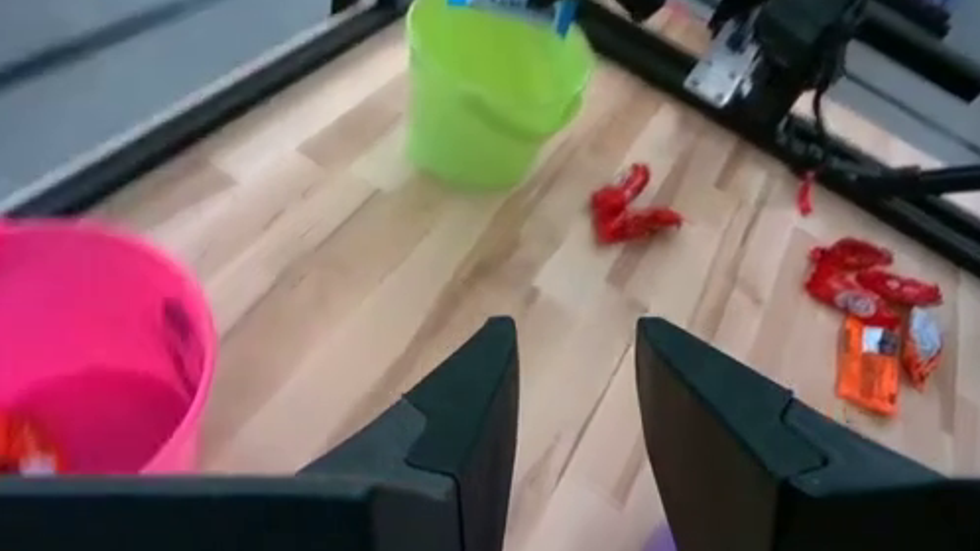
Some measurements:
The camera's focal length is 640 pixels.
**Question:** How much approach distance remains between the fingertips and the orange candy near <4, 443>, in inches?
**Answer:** About 6.1 in, forward only.

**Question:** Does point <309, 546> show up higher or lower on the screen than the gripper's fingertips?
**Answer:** Point <309, 546> is lower in the photo.

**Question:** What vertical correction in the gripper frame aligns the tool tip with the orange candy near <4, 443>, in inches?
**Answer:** You'd move 5.8 in down.

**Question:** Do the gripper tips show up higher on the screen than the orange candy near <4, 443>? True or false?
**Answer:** True.

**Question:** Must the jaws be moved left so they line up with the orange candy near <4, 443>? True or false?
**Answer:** True

